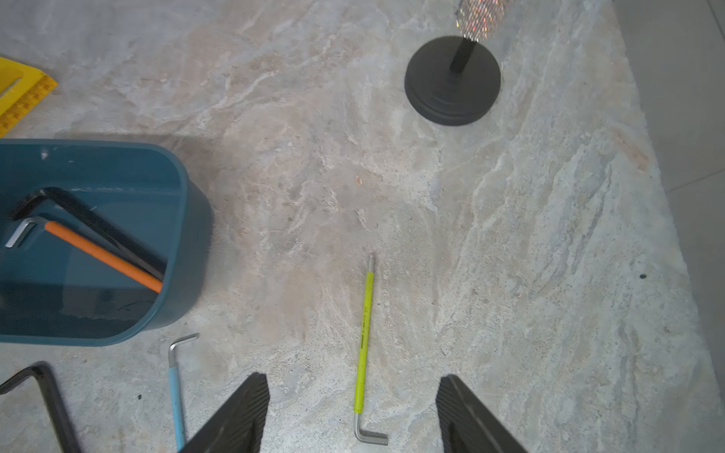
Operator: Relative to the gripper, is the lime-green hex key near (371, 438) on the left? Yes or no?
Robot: no
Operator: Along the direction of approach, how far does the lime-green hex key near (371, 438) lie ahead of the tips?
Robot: The forward distance from the fingertips along the tool axis to the lime-green hex key near (371, 438) is 7.1 centimeters.
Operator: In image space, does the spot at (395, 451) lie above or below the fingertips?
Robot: In the picture, the spot at (395, 451) is below the fingertips.
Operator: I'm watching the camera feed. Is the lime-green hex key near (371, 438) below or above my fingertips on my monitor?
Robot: The lime-green hex key near (371, 438) appears below the fingertips in the frame.
